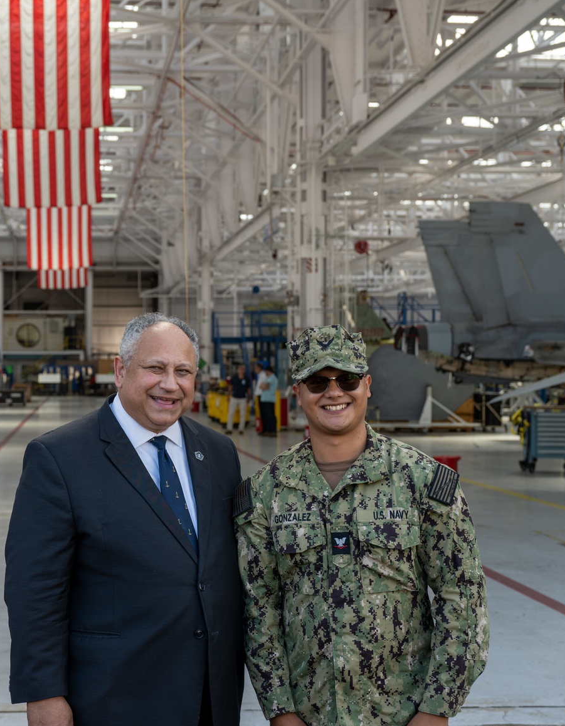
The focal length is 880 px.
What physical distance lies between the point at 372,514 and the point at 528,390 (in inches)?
356

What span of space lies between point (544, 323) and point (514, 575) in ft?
35.7

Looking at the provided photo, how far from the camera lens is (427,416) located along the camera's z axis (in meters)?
22.4

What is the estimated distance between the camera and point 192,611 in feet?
8.27

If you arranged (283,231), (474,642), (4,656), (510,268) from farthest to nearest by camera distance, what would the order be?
(283,231) → (510,268) → (4,656) → (474,642)

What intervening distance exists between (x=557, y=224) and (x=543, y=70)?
25.2 m

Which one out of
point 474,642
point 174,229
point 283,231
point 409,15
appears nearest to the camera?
point 474,642

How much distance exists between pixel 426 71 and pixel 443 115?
2.62 meters

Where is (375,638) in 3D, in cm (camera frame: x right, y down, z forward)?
(26, 77, 248)

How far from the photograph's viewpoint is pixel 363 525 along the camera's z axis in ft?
8.14

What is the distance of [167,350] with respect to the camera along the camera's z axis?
2.66 metres

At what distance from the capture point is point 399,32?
826 inches

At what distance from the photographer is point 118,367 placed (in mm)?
2773

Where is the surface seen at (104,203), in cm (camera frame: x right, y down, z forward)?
(-907, -813, 4478)

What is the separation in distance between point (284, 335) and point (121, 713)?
29.8m

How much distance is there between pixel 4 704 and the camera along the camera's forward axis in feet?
14.4

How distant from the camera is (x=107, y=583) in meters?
2.52

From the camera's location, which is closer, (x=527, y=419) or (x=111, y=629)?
(x=111, y=629)

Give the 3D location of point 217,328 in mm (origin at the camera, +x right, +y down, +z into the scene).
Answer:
(-2733, -1432, 36882)

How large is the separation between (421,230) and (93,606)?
1625cm

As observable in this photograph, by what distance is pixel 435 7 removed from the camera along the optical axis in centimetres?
1211

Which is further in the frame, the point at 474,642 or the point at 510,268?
the point at 510,268

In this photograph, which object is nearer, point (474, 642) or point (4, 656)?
point (474, 642)
